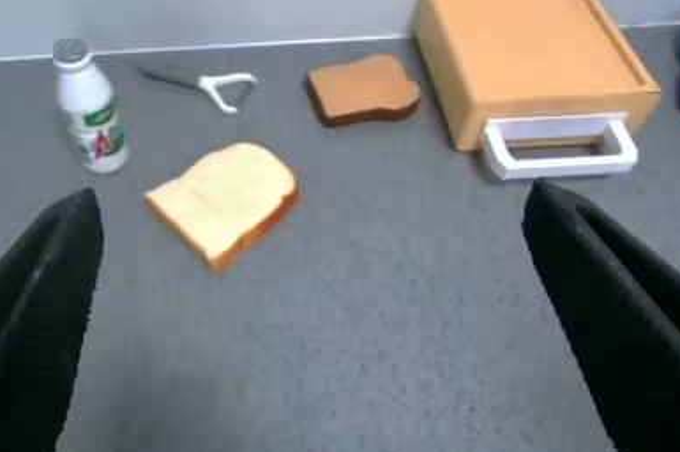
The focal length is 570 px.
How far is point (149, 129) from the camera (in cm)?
64.8
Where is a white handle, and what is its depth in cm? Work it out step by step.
Position in the image: (603, 124)
Edge pixels: (484, 150), (633, 142)
Size in the image = √((633 − 484)² + (150 − 142)²) = 149 px
Physical size ≈ 15.3 cm
Depth = focal length × physical size ÷ size in the image = 570 × 15.3 ÷ 149 = 58.5 cm
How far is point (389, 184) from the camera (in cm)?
60.1
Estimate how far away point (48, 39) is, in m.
0.706
